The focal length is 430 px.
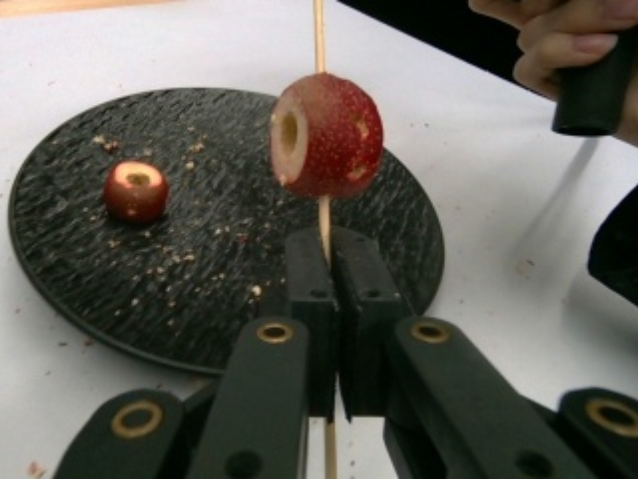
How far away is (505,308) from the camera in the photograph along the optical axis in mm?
236

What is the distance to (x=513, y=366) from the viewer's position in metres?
0.208

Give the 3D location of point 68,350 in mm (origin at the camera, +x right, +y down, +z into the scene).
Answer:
(-96, 43, 157)

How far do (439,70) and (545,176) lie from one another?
0.187 m

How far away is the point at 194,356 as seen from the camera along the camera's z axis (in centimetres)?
14.6

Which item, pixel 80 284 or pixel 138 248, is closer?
pixel 80 284

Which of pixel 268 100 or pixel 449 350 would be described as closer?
pixel 449 350

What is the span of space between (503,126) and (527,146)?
3.3 centimetres

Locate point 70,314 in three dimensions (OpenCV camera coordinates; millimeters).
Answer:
(-87, 26, 143)

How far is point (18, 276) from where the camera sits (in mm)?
173

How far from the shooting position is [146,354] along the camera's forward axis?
0.140 metres

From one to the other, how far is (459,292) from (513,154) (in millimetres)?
187

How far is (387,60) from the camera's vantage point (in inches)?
18.40

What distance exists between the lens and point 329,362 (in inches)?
3.02

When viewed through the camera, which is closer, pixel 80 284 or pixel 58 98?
pixel 80 284

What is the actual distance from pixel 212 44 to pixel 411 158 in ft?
0.711

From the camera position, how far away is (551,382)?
20.8 centimetres

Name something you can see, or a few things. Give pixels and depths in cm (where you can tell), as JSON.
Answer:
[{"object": "thin wooden skewer", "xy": [319, 30]}, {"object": "plate", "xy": [106, 270], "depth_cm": 16.9}, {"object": "cored red fruit", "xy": [327, 136], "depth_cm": 8.3}]
